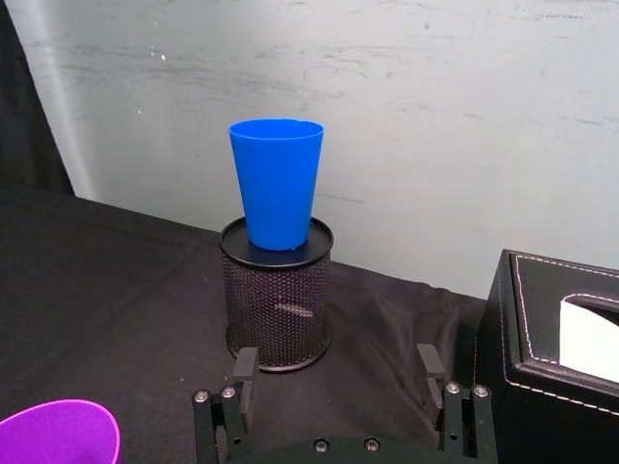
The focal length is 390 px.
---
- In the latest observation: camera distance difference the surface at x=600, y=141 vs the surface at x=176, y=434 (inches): 12
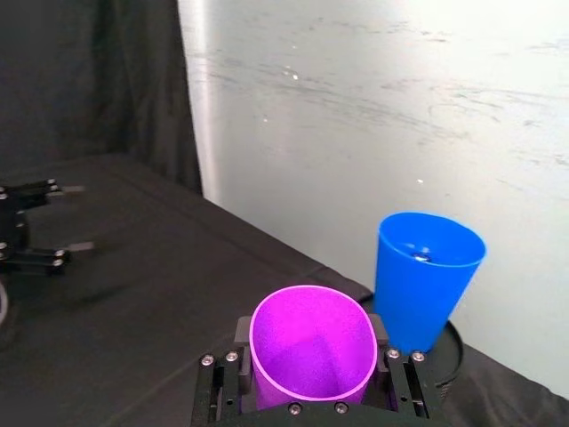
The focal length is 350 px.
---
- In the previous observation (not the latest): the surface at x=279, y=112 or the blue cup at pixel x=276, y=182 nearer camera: blue cup at pixel x=276, y=182
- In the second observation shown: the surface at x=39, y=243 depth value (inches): 19
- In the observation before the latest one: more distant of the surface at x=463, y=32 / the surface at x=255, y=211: surface at x=463, y=32
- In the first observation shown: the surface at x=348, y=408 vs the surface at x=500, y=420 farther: surface at x=348, y=408
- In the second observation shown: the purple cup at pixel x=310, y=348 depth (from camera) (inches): 7
